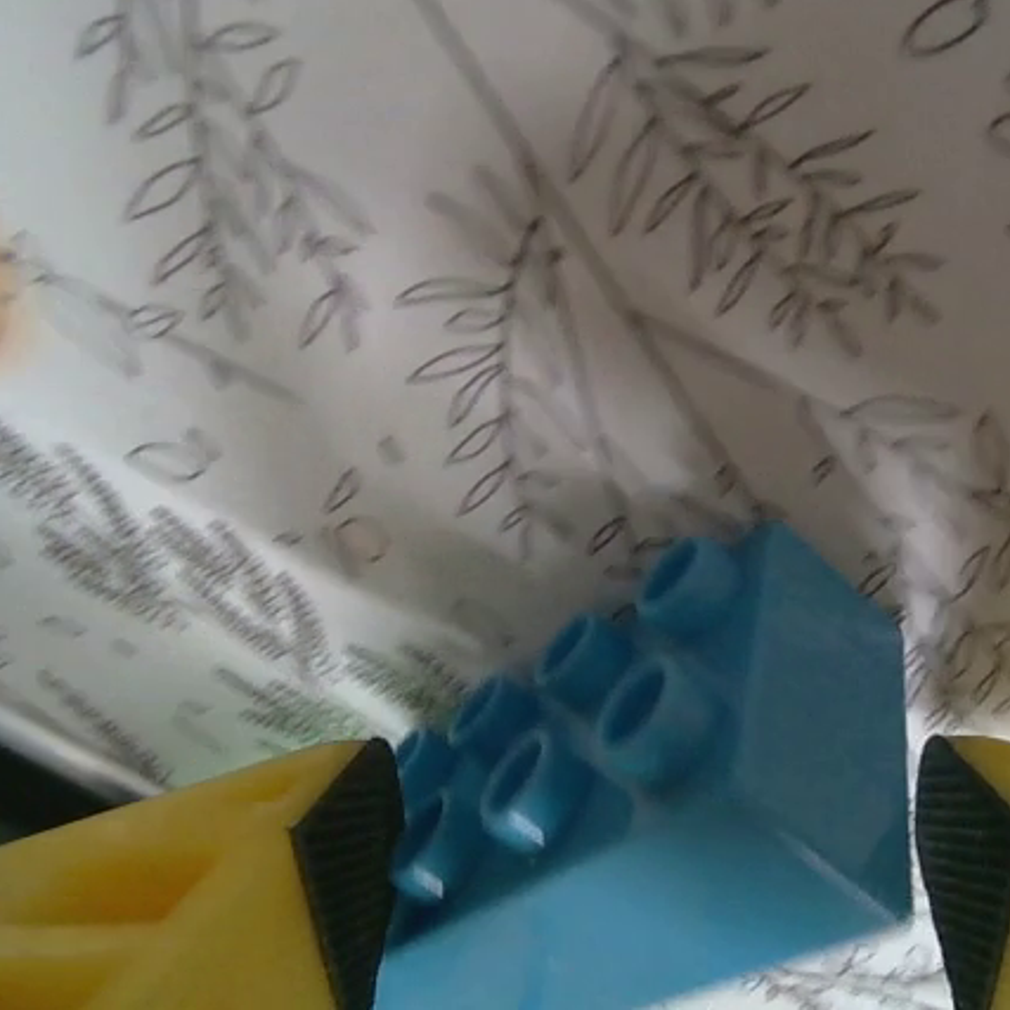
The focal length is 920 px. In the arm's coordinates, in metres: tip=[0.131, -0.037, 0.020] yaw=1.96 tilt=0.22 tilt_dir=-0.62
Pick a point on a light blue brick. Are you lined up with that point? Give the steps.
Light blue brick: pixel (703, 774)
Where the gripper would land: (657, 780)
Error right in the image ≈ 0.006 m
Error up in the image ≈ 0.020 m
Image right, in the arm's axes = (cos(yaw), sin(yaw)) = (cos(1.96), sin(1.96)) = (-0.379, 0.925)
Image up, in the arm's axes = (-sin(yaw), cos(yaw)) = (-0.925, -0.379)
Move = error right * image right + error up * image up = 0.006 * (-0.379, 0.925) + 0.020 * (-0.925, -0.379) = (-0.021, -0.002) m
Target = tip + move = (0.131, -0.037) + (-0.021, -0.002) = (0.110, -0.039) m
Distance to move = sqrt((-0.021)^2 + (-0.002)^2) = 0.021 m
Lined up (within 0.02 m)? 0.021 >= 0.02, so no
